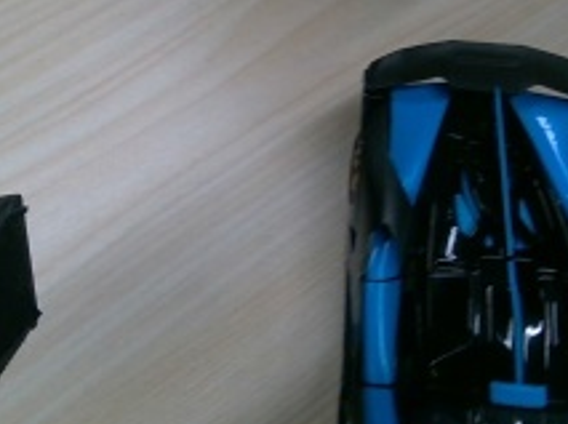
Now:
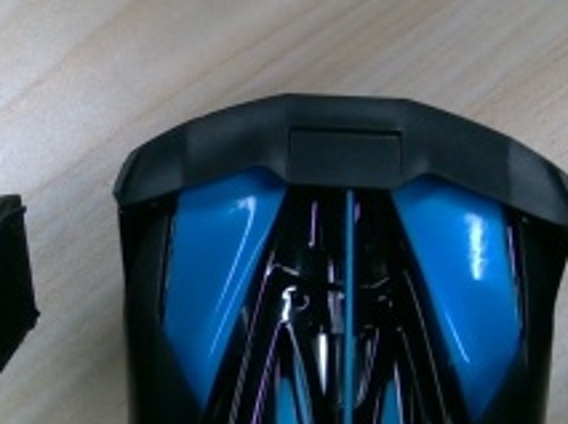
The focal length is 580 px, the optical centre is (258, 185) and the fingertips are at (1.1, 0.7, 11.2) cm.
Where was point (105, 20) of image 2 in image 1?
[305, 19]
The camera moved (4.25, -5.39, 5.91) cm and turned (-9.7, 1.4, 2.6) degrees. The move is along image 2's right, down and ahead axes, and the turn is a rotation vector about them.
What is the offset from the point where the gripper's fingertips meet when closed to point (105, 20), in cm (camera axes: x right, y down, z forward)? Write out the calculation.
In image 1: (305, 19)
Lens distortion: small
With the camera's turn undone = (305, 19) rotated by (9.7, -1.4, -2.6) degrees = (283, -95)
Parallax in x = 283 - 105 = 178 px
Pixels from centre = 283 - 258 = 25 px
Depth = (focal length * move right - pixels from centre * move ahead) / parallax = (580 * 4.25 - 25 * 5.91) / 178 = (2465 - 147.75) / 178 = 2317.25 / 178 = 13.0 cm
Right of the camera = (x - centre x) * depth / focal length = (105 - 258) * 13.0 / 580 = -3.4 cm
Down from the camera = (y - centre y) * depth / focal length = (20 - 185) * 13.0 / 580 = -3.7 cm
Offset = (right, down, depth) - fingertips = (-3.4, -3.7, 13.0) - (1.1, 0.7, 11.2) = (-4.5, -4.4, 1.8) cm
Between the fingers? no
